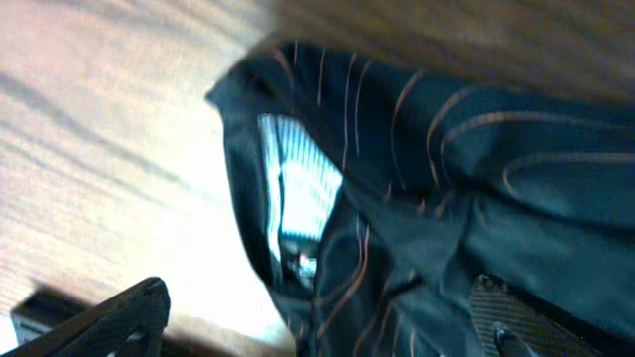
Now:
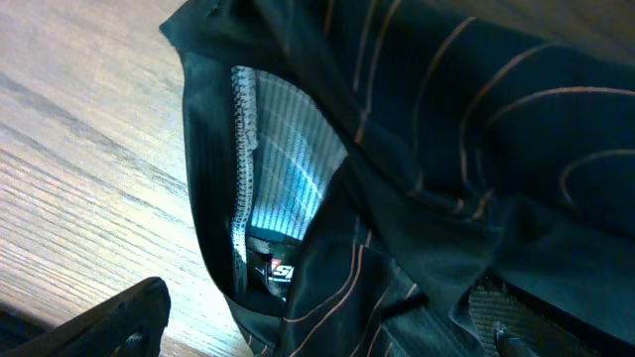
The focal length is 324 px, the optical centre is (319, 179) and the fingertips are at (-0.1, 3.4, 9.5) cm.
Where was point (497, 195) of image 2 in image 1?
[456, 194]
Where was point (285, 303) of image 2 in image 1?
[312, 289]
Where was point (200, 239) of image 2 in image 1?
[244, 244]
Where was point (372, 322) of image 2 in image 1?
[383, 300]
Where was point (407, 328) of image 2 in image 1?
[411, 303]
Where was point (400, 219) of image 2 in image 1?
[385, 220]
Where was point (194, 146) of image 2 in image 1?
[235, 174]
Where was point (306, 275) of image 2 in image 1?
[325, 266]
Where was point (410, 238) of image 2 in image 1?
[395, 233]
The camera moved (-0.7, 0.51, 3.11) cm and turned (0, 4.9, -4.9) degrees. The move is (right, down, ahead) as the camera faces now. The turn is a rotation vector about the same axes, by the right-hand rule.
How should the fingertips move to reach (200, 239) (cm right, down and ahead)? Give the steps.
Same point in image 1: (244, 244)
Lens distortion: small, but the shift is too small to rely on once the turn is undone
Depth by eye ≈ 12.4 cm
Right of the camera = (x − centre x) × depth / focal length = (200 − 319) × 12.4 / 324 = -4.6 cm
Down from the camera = (y − centre y) × depth / focal length = (239 − 179) × 12.4 / 324 = 2.3 cm
Offset = (right, down, depth) − fingertips = (-4.6, 2.3, 12.4) − (-0.1, 3.4, 9.5) = (-4.5, -1.1, 2.9) cm
Between the fingers? no
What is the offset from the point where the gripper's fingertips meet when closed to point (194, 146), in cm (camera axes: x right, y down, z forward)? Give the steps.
Same point in image 1: (235, 174)
Lens distortion: small
With the camera's turn undone = (235, 174) rotated by (0, -4.9, 4.9) degrees = (205, 165)
Shift in y = 165 − 146 = 19 px
Pixels from centre = 165 − 179 = -14 px
Depth = (focal length × move down − pixels from centre × move ahead) / shift = (324 × 0.51 − (-14) × 3.11) / 19 = (165.24 − (-43.54)) / 19 = 208.78 / 19 = 11.0 cm
Right of the camera = (x − centre x) × depth / focal length = (194 − 319) × 11.0 / 324 = -4.2 cm
Down from the camera = (y − centre y) × depth / focal length = (146 − 179) × 11.0 / 324 = -1.1 cm
Offset = (right, down, depth) − fingertips = (-4.2, -1.1, 11.0) − (-0.1, 3.4, 9.5) = (-4.1, -4.5, 1.5) cm
Between the fingers? no
